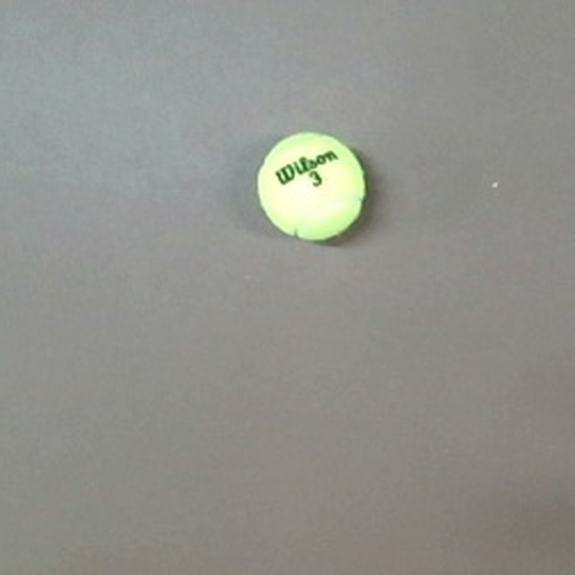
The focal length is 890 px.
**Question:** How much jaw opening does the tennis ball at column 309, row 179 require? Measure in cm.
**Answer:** around 6.7 centimeters

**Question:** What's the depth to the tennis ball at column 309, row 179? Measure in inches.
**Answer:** around 21.9 inches

